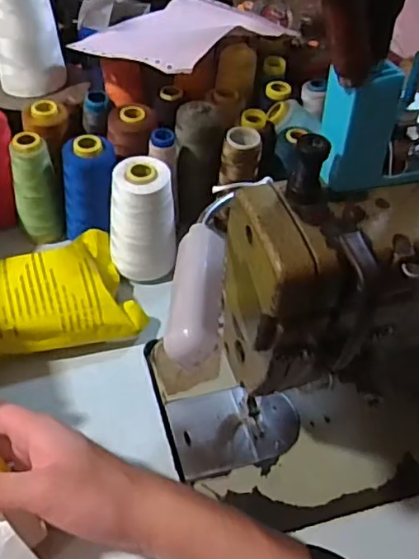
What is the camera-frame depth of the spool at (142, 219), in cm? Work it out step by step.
Opposite edges: (138, 155), (145, 283)
Physical size parallel to the image plane ≈ 11.1 cm
Size in pixels = √((145 - 138)² + (283 - 155)²) = 128 px
Focal length ≈ 580 px
Distance = focal length × physical size / size in pixels = 580 × 11.1 / 128 = 50.3 cm
